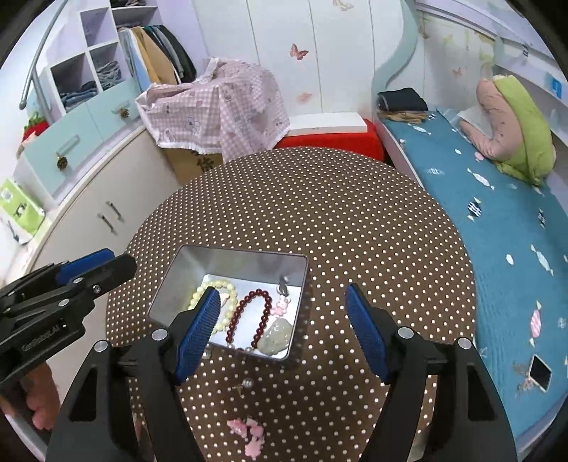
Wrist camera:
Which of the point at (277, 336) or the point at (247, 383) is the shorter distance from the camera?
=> the point at (247, 383)
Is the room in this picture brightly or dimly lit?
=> The room is brightly lit.
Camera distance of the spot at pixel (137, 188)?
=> 0.865 m
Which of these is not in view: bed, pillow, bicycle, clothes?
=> Bicycle
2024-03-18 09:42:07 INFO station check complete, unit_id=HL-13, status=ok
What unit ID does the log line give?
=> HL-13
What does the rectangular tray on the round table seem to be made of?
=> Shiny grey metal
